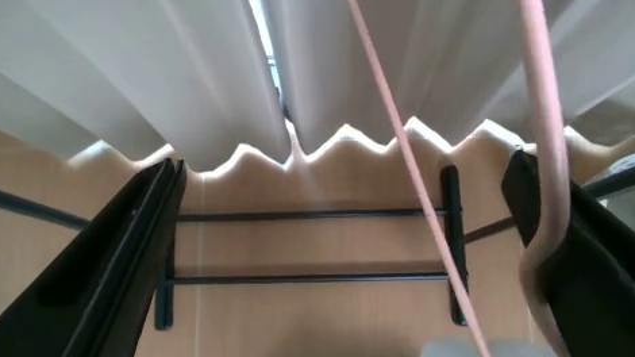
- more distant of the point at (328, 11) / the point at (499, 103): point at (499, 103)
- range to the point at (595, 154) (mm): 1093
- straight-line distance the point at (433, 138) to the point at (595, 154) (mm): 394
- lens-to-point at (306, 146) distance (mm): 1089
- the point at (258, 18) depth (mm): 615
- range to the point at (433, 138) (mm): 1180
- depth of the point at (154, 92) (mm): 789
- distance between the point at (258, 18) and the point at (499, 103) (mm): 545
